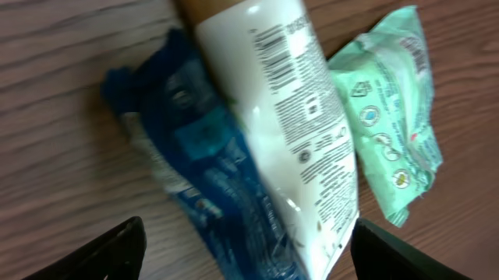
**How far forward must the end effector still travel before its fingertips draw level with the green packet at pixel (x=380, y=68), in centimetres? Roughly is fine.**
Still 8 cm.

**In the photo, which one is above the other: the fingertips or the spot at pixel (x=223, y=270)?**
In the photo, the fingertips are above the spot at pixel (x=223, y=270).

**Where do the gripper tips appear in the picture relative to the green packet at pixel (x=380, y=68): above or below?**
In the picture, the gripper tips are below the green packet at pixel (x=380, y=68).

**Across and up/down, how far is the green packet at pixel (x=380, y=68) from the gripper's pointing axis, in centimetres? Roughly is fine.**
It's 8 cm to the right and 5 cm up.

